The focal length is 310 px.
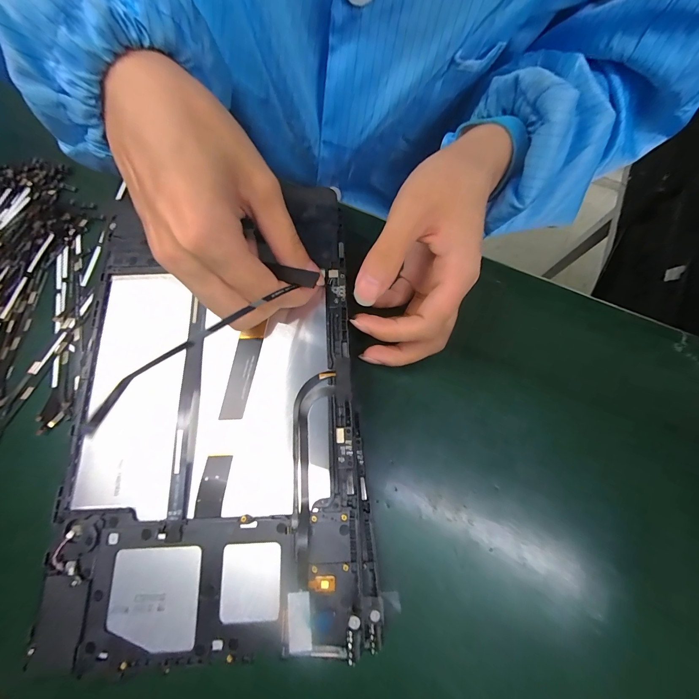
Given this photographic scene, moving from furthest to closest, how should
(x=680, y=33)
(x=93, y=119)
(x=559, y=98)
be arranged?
1. (x=680, y=33)
2. (x=559, y=98)
3. (x=93, y=119)

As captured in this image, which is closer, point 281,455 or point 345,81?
point 281,455

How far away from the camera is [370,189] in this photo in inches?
12.24

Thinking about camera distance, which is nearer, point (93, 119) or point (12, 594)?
point (93, 119)

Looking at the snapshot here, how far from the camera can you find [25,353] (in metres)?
0.213

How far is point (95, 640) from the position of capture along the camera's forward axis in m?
0.141

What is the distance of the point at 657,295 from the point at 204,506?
47.1cm

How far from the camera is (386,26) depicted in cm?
18.7

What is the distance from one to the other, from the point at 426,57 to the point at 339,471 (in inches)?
9.87

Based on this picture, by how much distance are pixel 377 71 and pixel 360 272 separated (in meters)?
0.142

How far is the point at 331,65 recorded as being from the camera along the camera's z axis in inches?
8.09

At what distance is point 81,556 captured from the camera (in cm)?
15.0

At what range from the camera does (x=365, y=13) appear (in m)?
0.183

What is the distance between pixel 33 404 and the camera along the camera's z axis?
20.5cm

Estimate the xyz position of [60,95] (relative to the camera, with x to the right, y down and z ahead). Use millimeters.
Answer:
(-122, -107, 133)

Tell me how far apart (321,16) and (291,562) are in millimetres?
305

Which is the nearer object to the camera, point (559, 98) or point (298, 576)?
point (298, 576)

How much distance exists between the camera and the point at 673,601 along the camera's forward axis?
24.8 centimetres

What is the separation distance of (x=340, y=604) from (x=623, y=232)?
1.944ft

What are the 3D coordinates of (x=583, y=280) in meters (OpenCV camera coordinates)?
(0.494, -0.147, 0.667)

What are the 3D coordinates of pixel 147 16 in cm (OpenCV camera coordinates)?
(-8.0, -13.2, 12.5)

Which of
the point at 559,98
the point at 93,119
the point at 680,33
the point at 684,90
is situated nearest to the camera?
the point at 93,119

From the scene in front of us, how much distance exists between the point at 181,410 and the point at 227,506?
5.5 centimetres
